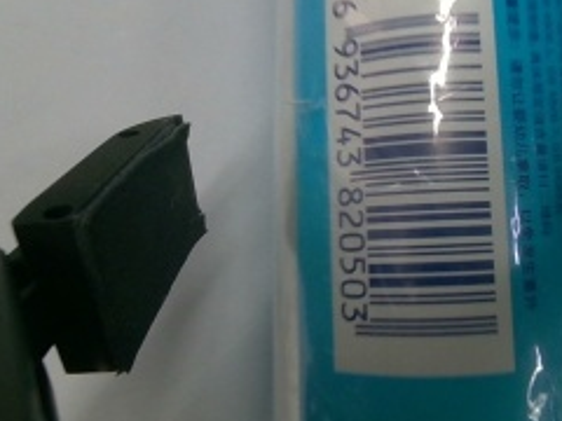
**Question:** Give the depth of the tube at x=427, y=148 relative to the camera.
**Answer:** about 9 cm

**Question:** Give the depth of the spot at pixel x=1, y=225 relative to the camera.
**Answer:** about 13 cm

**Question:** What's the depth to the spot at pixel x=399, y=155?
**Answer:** about 9 cm

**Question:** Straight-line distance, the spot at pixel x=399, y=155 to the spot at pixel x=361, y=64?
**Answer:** about 2 cm

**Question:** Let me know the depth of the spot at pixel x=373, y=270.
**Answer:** about 9 cm

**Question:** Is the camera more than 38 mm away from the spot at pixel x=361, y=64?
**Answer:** yes

